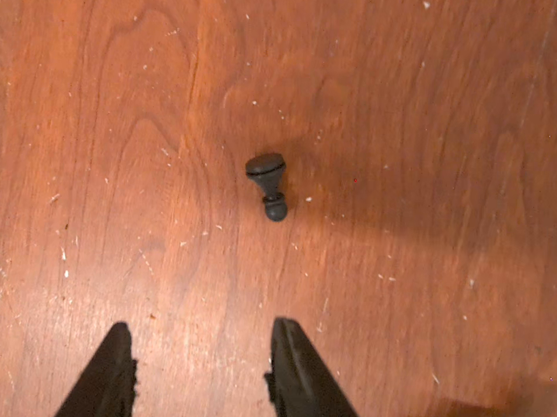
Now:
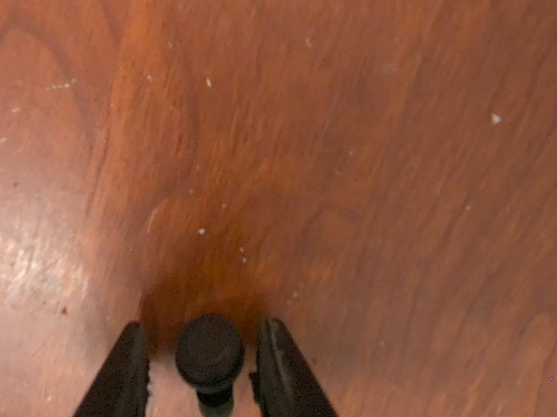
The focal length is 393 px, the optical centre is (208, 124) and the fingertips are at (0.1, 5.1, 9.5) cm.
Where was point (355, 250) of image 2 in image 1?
[352, 103]
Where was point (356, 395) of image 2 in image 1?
[376, 208]
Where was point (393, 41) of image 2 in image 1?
out of view
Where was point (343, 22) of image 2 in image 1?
out of view
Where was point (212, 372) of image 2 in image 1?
[267, 175]
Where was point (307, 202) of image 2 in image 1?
[315, 75]
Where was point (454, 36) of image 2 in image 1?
out of view
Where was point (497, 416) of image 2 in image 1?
[494, 221]
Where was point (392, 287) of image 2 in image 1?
[383, 125]
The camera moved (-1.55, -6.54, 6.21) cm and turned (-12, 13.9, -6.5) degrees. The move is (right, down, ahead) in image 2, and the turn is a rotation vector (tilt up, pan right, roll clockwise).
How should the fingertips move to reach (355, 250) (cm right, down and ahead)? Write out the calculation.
Same point in image 1: (352, 103)
Lens distortion: small
With the camera's turn undone = (352, 103) rotated by (12, -13.9, 6.5) degrees = (259, 33)
Disparity in y = 33 - 250 = -217 px
Pixels from centre = 33 - 124 = -91 px
Depth = (focal length * move down - pixels from centre * move ahead) / disparity = (393 * (-6.54) - (-91) * 6.21) / (-217) = (-2570.22 - (-565.11)) / (-217) = -2005.11 / (-217) = 9.2 cm
Right of the camera: about 3.5 cm
Down from the camera: about 2.8 cm
From the fingertips = (right, down, depth) - fingertips = (3.5, 2.8, 9.2) - (0.1, 5.1, 9.5) = (3.4, -2.3, -0.3) cm
Between the fingers? no
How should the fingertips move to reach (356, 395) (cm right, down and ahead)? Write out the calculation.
Same point in image 1: (376, 208)
Lens distortion: small
With the camera's turn undone = (376, 208) rotated by (12, -13.9, 6.5) degrees = (264, 133)
Disparity in y = 133 - 395 = -262 px
Pixels from centre = 133 - 124 = 9 px
Depth = (focal length * move down - pixels from centre * move ahead) / disparity = (393 * (-6.54) - 9 * 6.21) / (-262) = (-2570.22 - 55.89) / (-262) = -2626.11 / (-262) = 10.0 cm
Right of the camera: about 3.8 cm
Down from the camera: about 6.5 cm
From the fingertips = (right, down, depth) - fingertips = (3.8, 6.5, 10.0) - (0.1, 5.1, 9.5) = (3.7, 1.4, 0.5) cm
Between the fingers? maybe
